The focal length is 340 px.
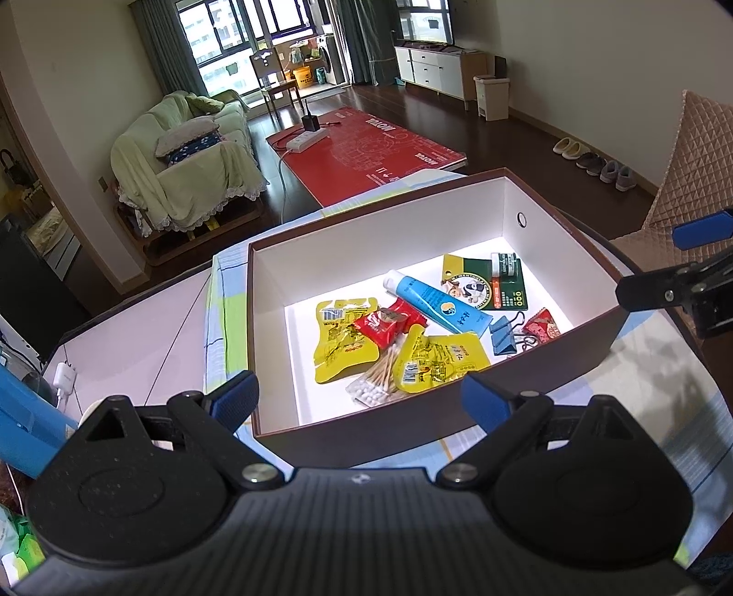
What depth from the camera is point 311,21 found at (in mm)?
3935

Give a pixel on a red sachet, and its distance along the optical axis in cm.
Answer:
(382, 323), 38.3 cm

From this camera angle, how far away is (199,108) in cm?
301.2

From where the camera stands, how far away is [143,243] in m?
1.73

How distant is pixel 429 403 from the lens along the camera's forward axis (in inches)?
9.22

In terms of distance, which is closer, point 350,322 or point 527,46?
point 350,322

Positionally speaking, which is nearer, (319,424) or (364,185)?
(319,424)

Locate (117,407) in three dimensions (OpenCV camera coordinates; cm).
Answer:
(-7.1, 3.5, 7.4)

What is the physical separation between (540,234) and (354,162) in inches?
26.61

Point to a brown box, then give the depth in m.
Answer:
(412, 431), 0.266 m

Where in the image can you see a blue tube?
(435, 302)

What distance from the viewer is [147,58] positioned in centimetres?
278.1

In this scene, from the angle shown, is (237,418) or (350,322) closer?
(237,418)

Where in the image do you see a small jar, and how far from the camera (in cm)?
(504, 264), 40.9 cm

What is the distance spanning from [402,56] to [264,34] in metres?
1.95

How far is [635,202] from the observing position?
5.238ft

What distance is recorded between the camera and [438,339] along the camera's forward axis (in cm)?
36.6

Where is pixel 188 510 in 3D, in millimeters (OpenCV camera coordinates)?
(-31, 40, 44)

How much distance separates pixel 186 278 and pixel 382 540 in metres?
0.64

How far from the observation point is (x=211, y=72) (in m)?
3.51

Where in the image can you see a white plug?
(64, 378)

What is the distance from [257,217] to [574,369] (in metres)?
2.05
